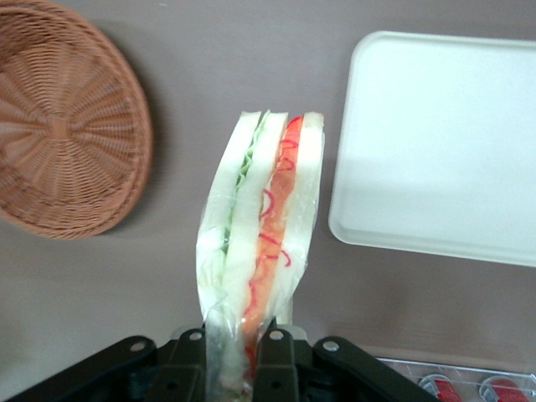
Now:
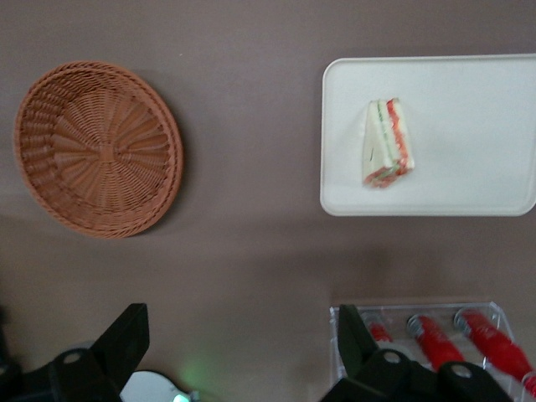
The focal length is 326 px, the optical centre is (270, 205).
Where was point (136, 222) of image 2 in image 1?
[90, 222]
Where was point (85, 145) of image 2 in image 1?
[31, 115]
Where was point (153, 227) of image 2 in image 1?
[116, 227]
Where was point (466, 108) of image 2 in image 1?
out of view
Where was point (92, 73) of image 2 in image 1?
[36, 17]
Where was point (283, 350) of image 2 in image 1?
hidden
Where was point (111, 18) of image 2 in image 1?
out of view
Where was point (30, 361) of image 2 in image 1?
out of view
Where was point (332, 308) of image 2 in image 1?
hidden
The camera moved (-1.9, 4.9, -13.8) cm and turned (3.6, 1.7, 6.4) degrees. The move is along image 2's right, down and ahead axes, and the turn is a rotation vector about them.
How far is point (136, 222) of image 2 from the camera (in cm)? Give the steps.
In image 1: (90, 222)
Lens distortion: small
With the camera's turn undone = (90, 222) rotated by (-3.6, -1.7, -6.4) degrees = (80, 264)
Disparity in x = 80 - 136 = -56 px
Pixels from centre = 80 - 270 = -190 px
Depth = (focal length * move right - pixels from centre * move ahead) / disparity = (326 * (-1.9) - (-190) * (-13.8)) / (-56) = (-619.4 - 2622) / (-56) = -3241.4 / (-56) = 57.9 cm
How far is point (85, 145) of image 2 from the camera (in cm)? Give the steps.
In image 1: (31, 115)
Lens distortion: small
With the camera's turn undone = (31, 115) rotated by (-3.6, -1.7, -6.4) degrees = (11, 163)
Disparity in x = 11 - 85 = -74 px
Pixels from centre = 11 - 270 = -259 px
Depth = (focal length * move right - pixels from centre * move ahead) / disparity = (326 * (-1.9) - (-259) * (-13.8)) / (-74) = (-619.4 - 3574.2) / (-74) = -4193.6 / (-74) = 56.7 cm
